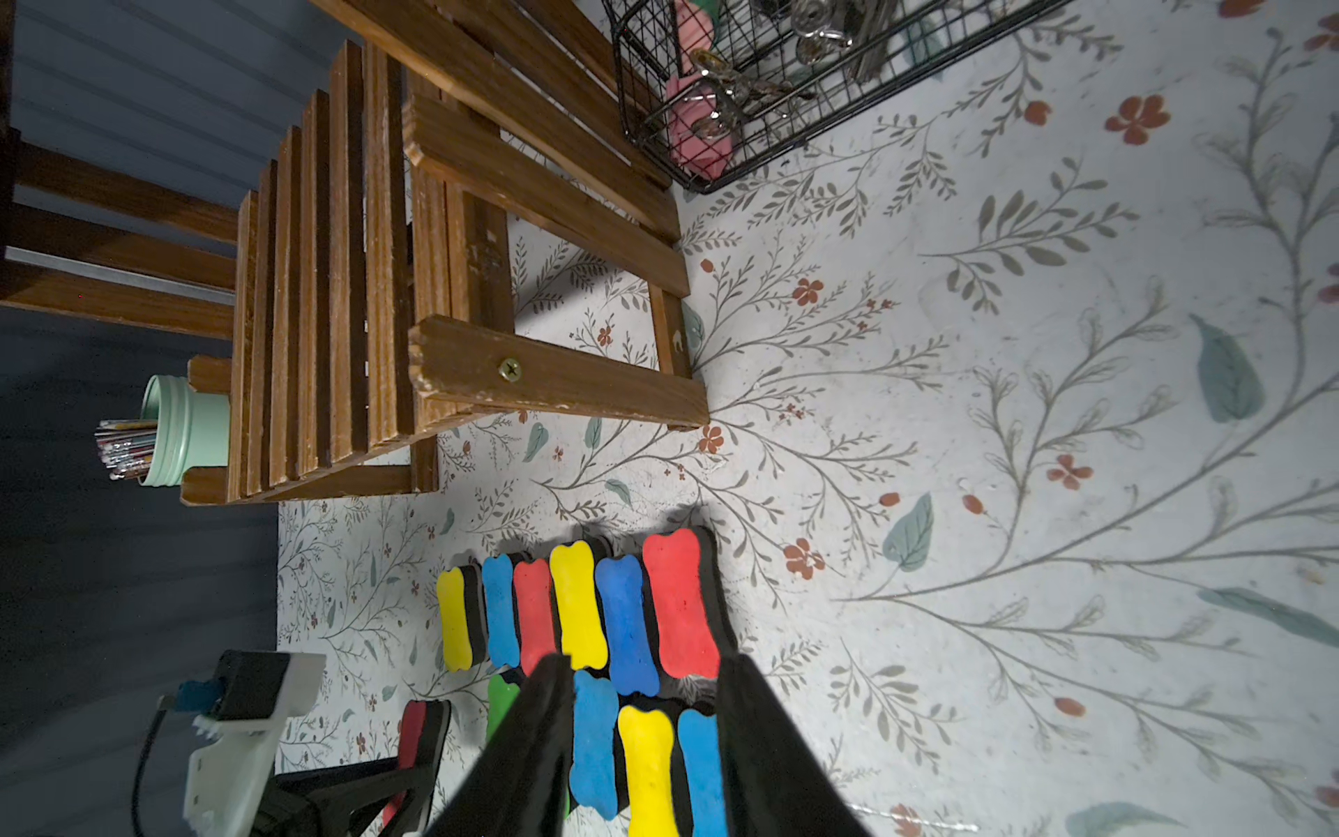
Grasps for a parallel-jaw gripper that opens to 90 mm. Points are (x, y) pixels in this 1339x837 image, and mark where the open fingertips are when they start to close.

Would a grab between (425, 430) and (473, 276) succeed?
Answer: No

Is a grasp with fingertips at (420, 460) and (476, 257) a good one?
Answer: No

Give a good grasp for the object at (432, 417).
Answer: [[474, 293], [522, 471]]

